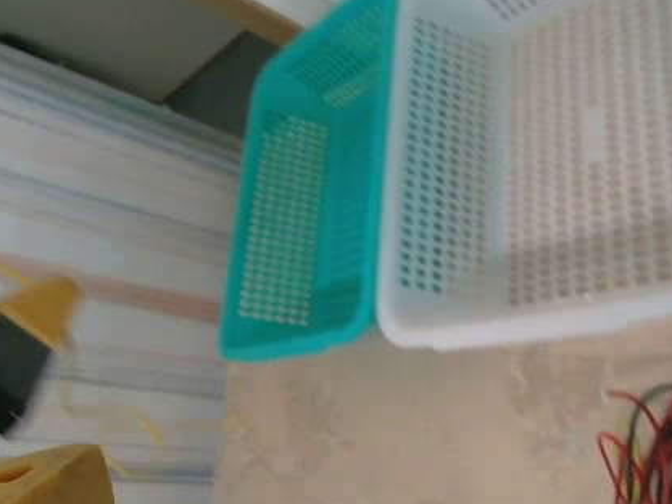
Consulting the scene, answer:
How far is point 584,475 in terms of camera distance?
42.2 cm

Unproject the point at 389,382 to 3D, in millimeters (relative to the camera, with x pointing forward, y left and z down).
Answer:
(607, -52, 125)

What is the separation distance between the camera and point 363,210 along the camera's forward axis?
2.298ft

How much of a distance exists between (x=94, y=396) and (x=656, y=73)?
29.08 inches

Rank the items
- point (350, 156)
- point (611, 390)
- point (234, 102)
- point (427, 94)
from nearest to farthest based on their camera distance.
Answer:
point (611, 390), point (427, 94), point (350, 156), point (234, 102)

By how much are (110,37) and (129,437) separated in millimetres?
3027

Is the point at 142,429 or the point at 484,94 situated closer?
the point at 484,94

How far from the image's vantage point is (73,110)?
2.876 ft

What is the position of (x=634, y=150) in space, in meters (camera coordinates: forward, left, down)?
(0.442, -0.217, -0.074)

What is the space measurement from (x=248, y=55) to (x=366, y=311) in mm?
2949

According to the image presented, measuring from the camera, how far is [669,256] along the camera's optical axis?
1.317ft

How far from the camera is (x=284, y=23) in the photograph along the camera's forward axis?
81.6 cm

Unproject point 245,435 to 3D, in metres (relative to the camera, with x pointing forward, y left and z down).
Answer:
(0.797, 0.109, 0.226)

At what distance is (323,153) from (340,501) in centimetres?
39.8

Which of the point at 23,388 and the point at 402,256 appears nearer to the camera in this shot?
the point at 23,388

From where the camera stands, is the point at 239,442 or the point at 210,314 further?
the point at 210,314

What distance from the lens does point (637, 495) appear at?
1.261 ft

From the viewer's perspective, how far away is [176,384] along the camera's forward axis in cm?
90.1

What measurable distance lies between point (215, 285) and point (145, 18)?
267.9cm

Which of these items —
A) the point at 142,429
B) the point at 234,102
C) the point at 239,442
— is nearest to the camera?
the point at 239,442

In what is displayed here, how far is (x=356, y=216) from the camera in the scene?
27.93 inches

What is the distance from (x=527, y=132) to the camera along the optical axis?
53.1 cm

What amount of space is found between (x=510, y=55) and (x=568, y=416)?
0.328 metres
